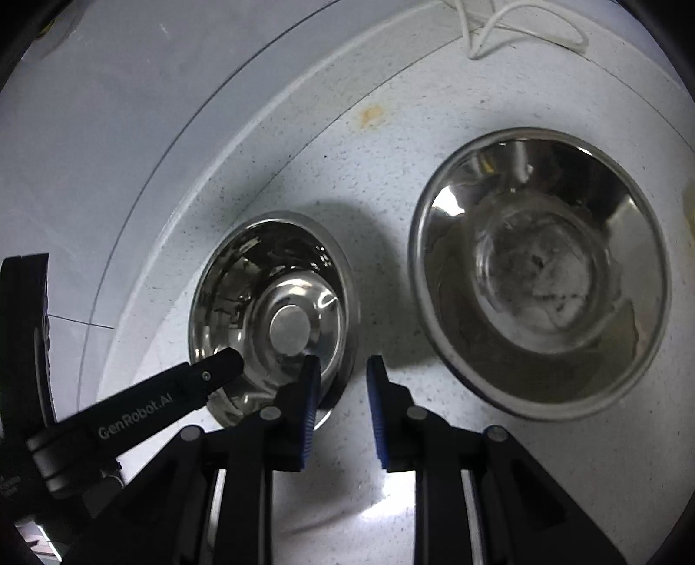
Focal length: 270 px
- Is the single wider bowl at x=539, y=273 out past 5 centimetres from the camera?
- yes
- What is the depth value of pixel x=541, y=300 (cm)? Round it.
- Maybe 10 centimetres.
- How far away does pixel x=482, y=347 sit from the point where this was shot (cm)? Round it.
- 11 centimetres from the camera.
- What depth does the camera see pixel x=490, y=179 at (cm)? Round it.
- About 11 centimetres.
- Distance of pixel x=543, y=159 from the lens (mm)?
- 98 millimetres.
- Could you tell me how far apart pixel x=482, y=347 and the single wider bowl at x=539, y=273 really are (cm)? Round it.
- My estimate is 5 centimetres.
